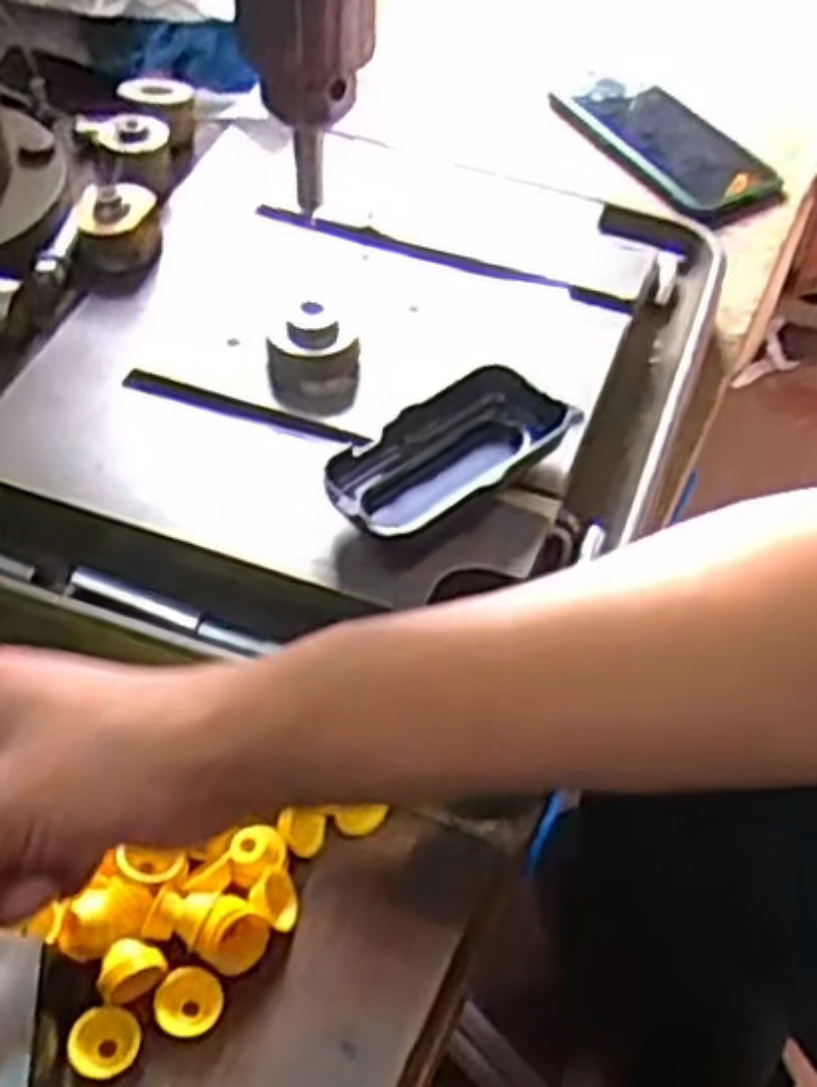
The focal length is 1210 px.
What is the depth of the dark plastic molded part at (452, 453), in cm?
52.4
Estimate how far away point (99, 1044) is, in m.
0.431
